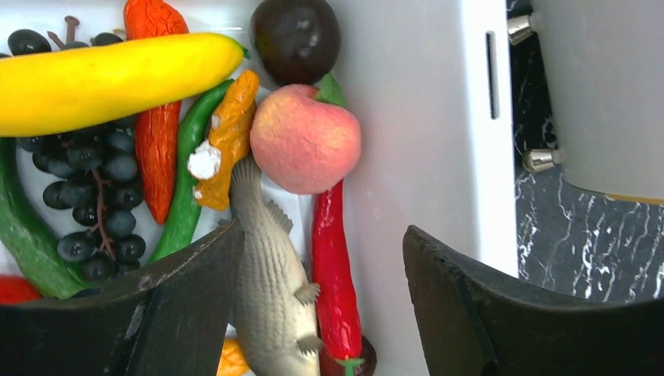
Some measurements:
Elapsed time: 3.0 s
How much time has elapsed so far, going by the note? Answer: 3.0 seconds
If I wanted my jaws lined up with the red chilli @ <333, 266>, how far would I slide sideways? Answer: 0.7 centimeters to the right
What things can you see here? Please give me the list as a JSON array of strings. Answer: ["peach", "fish", "red chillies", "green peppers", "dark grapes", "long yellow vegetable", "dark round fruit", "orange drumstick-like item", "white container", "black gripper fingers"]
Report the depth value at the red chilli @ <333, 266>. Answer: 25.5 centimeters
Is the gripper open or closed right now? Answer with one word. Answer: Open
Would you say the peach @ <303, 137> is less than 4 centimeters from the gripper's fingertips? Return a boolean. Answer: False
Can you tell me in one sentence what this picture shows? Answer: A gripper's two dark fingers reach over a white container filled with what look like toy foods, including fruit, vegetables and a fish.
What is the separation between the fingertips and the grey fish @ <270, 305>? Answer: 11.2 centimeters
